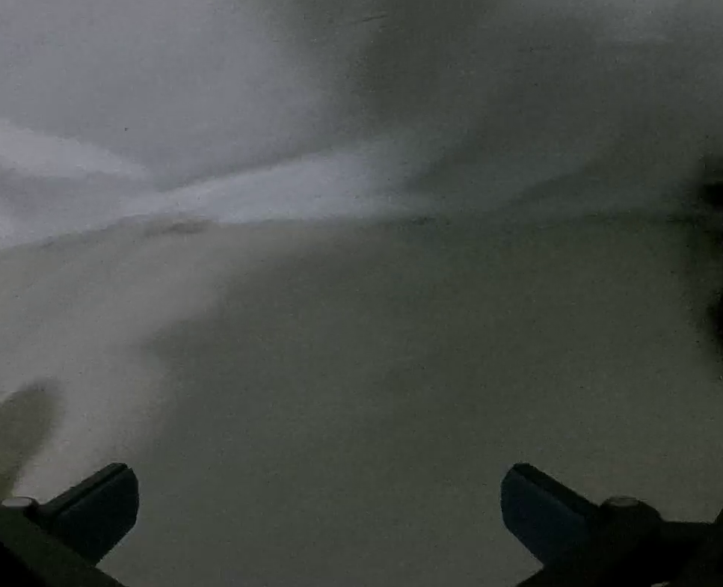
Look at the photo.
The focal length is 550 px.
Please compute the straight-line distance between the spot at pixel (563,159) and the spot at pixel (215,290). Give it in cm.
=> about 37.1 cm
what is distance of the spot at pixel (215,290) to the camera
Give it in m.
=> about 0.528 m
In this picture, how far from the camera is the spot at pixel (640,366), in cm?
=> about 35.2 cm
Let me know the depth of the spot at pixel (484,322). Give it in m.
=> about 0.420 m
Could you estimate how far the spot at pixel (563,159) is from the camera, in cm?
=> about 53.1 cm
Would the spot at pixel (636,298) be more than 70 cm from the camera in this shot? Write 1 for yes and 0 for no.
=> 0
